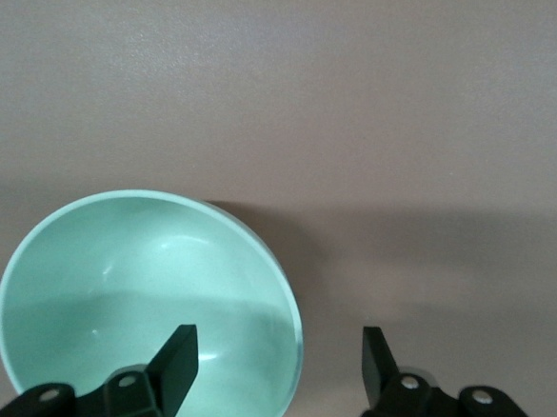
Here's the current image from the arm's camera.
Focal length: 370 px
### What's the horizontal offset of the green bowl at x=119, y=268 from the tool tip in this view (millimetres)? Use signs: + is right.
-92

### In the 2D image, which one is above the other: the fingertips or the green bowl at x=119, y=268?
the green bowl at x=119, y=268

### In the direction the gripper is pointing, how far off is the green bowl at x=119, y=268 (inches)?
1.7

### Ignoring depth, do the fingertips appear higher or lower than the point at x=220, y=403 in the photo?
higher

